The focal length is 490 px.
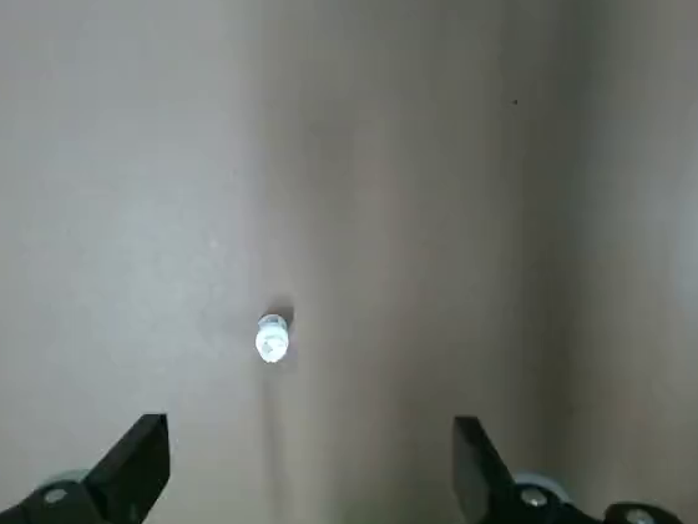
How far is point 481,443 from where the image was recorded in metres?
0.122

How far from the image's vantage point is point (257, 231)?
1.657 ft

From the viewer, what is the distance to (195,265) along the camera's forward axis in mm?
503

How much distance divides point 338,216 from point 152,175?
0.191 m

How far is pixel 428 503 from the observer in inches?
25.08

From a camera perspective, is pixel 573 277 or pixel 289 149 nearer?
pixel 289 149

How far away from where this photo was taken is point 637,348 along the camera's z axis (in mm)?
628

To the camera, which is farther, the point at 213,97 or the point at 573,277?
the point at 573,277

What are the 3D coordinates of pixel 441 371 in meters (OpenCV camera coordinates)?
(0.112, 0.132, 0.587)

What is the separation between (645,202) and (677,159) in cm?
6.0

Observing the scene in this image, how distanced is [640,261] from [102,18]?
0.640m

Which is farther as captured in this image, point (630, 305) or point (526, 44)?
point (630, 305)

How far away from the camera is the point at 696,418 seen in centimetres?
67.7

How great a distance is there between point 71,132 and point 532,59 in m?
0.467

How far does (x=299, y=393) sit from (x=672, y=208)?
1.625 ft

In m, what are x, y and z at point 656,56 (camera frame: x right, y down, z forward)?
(0.334, -0.223, 0.529)

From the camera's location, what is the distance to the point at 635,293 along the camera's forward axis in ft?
1.985

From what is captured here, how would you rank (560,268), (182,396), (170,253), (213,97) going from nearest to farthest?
(213,97)
(170,253)
(182,396)
(560,268)

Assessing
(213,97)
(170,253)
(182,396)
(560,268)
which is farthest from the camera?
(560,268)

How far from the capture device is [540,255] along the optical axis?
56.8cm

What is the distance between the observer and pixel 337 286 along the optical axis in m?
0.536

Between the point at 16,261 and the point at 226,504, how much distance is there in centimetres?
36.8

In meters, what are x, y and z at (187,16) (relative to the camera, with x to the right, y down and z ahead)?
(-0.149, -0.226, 0.442)
